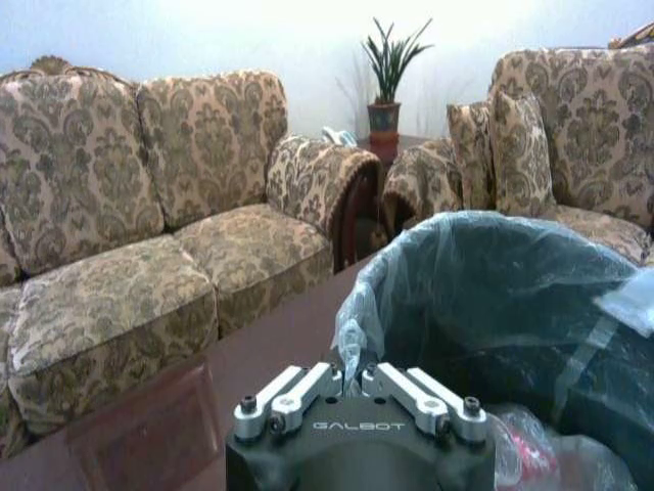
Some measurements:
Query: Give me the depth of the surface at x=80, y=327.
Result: 993 mm.
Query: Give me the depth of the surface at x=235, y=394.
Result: 700 mm.
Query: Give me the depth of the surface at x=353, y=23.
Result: 2486 mm.
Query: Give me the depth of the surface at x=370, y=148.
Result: 2454 mm.
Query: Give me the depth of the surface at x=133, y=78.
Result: 1722 mm.
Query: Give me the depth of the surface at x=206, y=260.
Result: 1342 mm.
